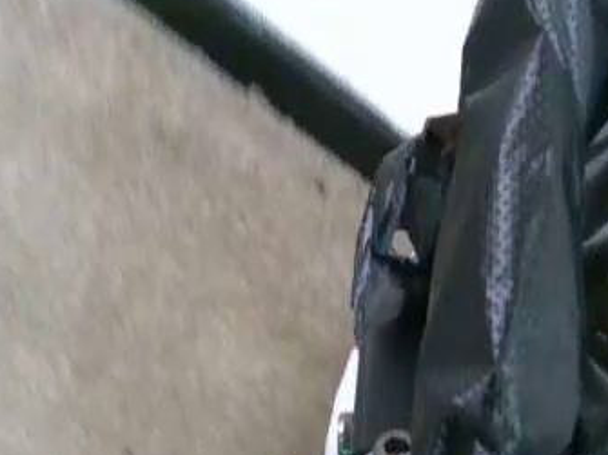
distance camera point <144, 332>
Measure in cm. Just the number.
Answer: 39.2
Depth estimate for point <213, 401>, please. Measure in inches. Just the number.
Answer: 15.1
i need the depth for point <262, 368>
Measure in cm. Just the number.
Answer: 40.2
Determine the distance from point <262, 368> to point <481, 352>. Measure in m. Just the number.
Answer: 0.324
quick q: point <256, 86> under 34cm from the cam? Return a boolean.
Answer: False
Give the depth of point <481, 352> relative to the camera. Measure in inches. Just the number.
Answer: 3.5
